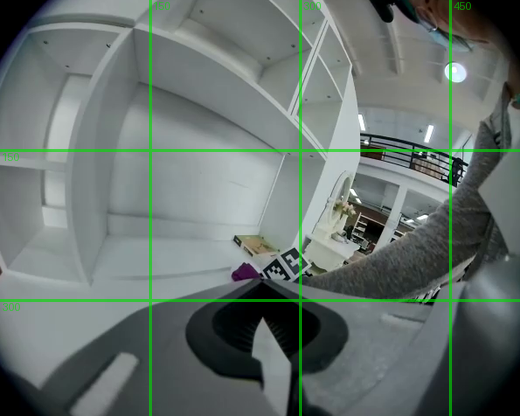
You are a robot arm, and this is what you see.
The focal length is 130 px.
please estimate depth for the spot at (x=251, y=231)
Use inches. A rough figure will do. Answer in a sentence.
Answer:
The camera is 28 inches from the spot at (x=251, y=231).
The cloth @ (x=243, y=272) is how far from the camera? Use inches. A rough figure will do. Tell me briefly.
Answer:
15 inches.
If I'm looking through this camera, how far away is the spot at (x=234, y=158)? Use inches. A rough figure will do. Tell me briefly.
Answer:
Depth: 21 inches.
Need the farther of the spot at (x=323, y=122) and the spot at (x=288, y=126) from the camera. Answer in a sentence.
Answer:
The spot at (x=323, y=122) sits farther back.
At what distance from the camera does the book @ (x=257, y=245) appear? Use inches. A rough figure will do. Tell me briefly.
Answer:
Roughly 24 inches.
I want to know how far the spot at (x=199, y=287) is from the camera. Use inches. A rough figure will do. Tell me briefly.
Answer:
Roughly 12 inches from the viewpoint.
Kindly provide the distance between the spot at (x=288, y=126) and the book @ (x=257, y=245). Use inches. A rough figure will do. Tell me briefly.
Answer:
20 inches or so.
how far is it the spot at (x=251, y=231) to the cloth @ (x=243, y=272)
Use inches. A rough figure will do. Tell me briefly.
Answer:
Around 14 inches, point to point.
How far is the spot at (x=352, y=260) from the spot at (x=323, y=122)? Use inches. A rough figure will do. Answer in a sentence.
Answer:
It's about 54 inches.
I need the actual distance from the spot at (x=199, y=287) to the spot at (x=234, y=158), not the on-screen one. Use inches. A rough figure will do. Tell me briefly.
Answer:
Just about 19 inches.
